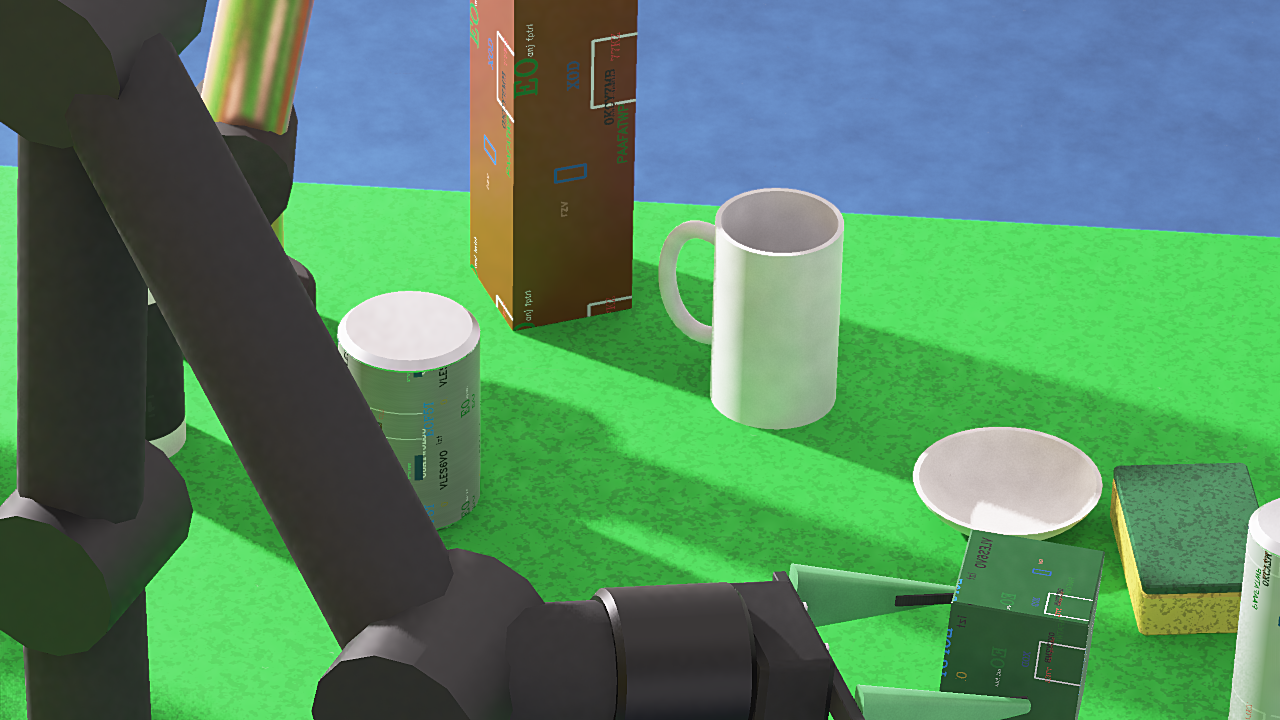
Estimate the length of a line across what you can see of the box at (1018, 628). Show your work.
True size ≈ 6.0 cm
Edges: (949, 618), (1091, 640)
Size in pixels = sqrt((1091 - 949)^2 + (640 - 618)^2) = 144 px
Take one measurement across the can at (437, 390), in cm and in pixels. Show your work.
True size ≈ 10.4 cm
Edges: (385, 294), (479, 467)
Size in pixels = sqrt((479 - 385)^2 + (467 - 294)^2) = 197 px
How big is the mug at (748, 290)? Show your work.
True size ≈ 12.7 cm
Edges: (742, 423), (753, 190)
Size in pixels = sqrt((753 - 742)^2 + (423 - 190)^2) = 233 px
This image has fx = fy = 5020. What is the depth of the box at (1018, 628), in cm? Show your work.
Depth = focal length * true size / size in pixels = 5020 * 6.0 / 144 = 209.2 cm
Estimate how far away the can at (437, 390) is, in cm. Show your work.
Depth = focal length * true size / size in pixels = 5020 * 10.4 / 197 = 265.0 cm
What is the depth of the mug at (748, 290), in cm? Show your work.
Depth = focal length * true size / size in pixels = 5020 * 12.7 / 233 = 273.6 cm
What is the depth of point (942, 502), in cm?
266.2
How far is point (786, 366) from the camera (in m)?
2.708
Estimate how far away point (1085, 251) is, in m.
2.887
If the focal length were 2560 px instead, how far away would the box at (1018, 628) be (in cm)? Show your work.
Depth = focal length * true size / size in pixels = 2560 * 6.0 / 144 = 106.7 cm
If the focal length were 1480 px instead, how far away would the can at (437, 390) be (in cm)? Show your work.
Depth = focal length * true size / size in pixels = 1480 * 10.4 / 197 = 78.1 cm
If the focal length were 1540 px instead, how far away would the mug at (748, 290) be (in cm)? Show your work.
Depth = focal length * true size / size in pixels = 1540 * 12.7 / 233 = 83.9 cm
